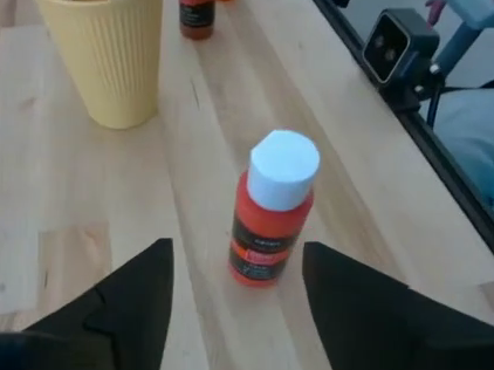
1. In a horizontally flipped copy of this photo, which side of the white cap @ [283, 168] would the yellow cup @ [111, 46] be on: right or left?
A. left B. right
B
2. If the white cap @ [283, 168] and the yellow cup @ [111, 46] were lined up directly in front of the lens without changing how far each is from it, which would stay fully visible, the yellow cup @ [111, 46] or the white cap @ [283, 168]?
A. the white cap B. the yellow cup
A
3. If this photo were mirrored side-to-side, on which side of centre would the yellow cup @ [111, 46] be: left or right?
A. right B. left
A
4. After turning the picture upside down, would the white cap @ [283, 168] end up nearer the top edge than the yellow cup @ [111, 46]?
A. yes B. no
A
